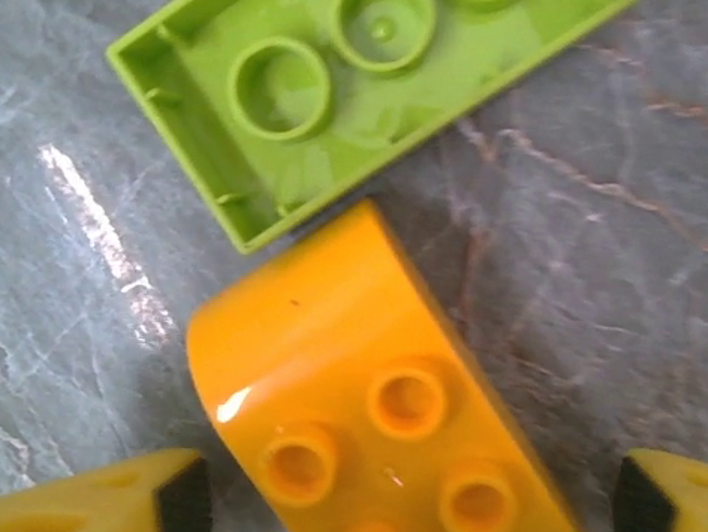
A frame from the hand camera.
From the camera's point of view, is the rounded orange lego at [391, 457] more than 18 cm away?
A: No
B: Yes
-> A
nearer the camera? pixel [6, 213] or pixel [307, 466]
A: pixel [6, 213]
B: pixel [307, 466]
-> B
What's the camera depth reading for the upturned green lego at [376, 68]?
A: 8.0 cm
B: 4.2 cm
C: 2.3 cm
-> A
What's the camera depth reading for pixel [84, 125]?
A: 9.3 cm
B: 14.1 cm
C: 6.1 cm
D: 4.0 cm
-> A
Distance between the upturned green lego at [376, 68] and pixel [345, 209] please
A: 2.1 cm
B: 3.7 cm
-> A
